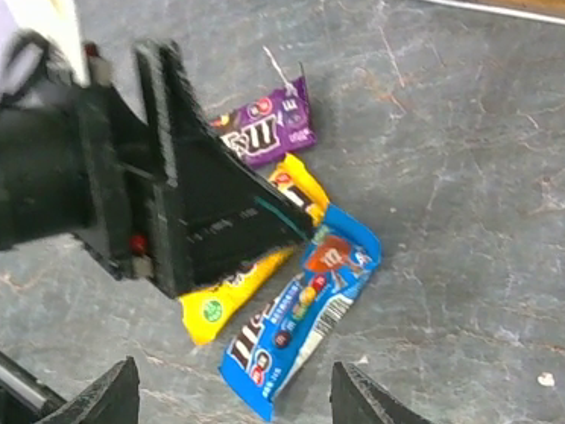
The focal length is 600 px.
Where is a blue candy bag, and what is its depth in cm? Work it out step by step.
Pixel: (280, 338)
Edges: (240, 397), (361, 223)
Apparent span = √((361 - 240)² + (397 - 223)²) = 212 px
True span ≈ 12.8 cm
Depth = focal length × true span / apparent span = 600 × 12.8 / 212 = 36.2 cm
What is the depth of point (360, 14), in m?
0.441
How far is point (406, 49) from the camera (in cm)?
40.7
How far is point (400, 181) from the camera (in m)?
0.376
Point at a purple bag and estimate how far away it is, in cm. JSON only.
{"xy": [269, 126], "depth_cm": 43.0}
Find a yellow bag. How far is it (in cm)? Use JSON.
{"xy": [208, 309], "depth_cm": 40.5}
